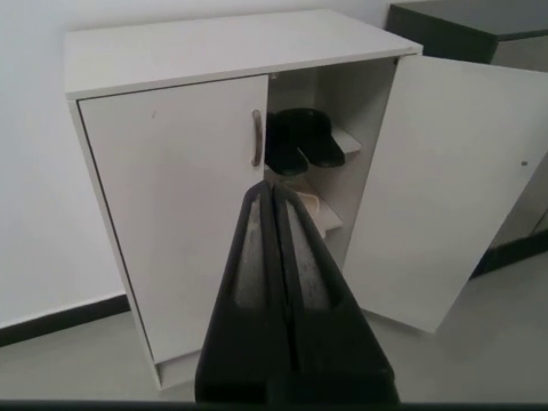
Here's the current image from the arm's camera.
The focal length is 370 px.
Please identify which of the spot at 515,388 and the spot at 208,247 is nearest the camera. The spot at 208,247, I think.
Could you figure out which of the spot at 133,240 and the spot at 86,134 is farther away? The spot at 133,240 is farther.
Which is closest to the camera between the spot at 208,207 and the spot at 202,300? The spot at 208,207, it seems.
